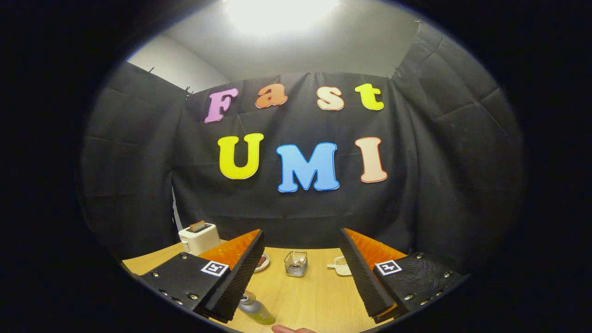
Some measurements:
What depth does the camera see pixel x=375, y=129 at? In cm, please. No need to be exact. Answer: 79 cm or so.
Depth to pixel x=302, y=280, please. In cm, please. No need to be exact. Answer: 41 cm from the camera.
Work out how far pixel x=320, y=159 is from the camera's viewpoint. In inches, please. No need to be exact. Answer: Estimated at 32 in.
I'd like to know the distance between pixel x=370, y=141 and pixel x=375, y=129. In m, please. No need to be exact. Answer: Best guess: 0.10 m.
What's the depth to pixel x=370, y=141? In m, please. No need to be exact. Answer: Estimated at 0.78 m.
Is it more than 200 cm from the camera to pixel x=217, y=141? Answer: no
